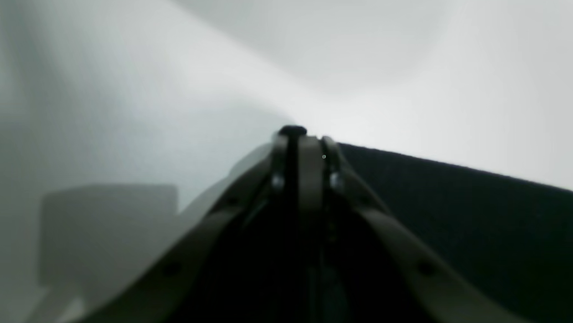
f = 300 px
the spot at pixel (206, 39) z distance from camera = 5 inches
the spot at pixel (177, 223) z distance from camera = 5 inches
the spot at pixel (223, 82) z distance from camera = 5 inches
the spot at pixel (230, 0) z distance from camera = 5 inches
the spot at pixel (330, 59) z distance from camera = 5 inches
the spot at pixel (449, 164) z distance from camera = 5 inches
